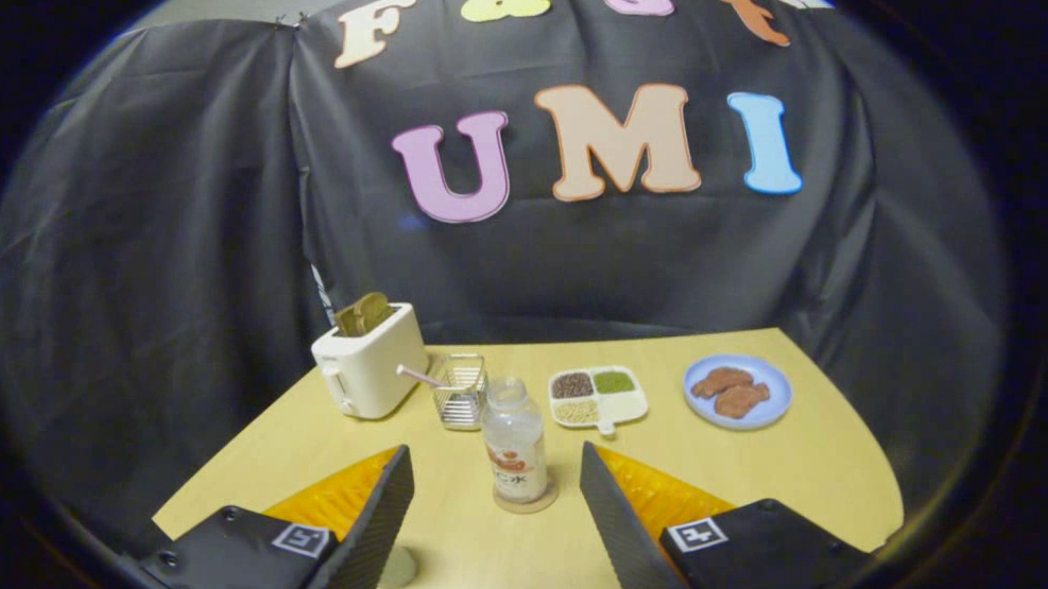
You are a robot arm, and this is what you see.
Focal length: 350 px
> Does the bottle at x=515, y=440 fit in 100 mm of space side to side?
yes
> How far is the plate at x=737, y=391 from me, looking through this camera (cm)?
Maybe 46.3 cm.
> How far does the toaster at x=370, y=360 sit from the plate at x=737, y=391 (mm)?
My estimate is 613 mm.
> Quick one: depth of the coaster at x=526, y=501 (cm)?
About 35.6 cm from the camera.
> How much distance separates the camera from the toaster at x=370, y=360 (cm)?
I'd estimate 55.0 cm.
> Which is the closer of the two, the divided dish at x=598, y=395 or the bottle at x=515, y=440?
That's the bottle.
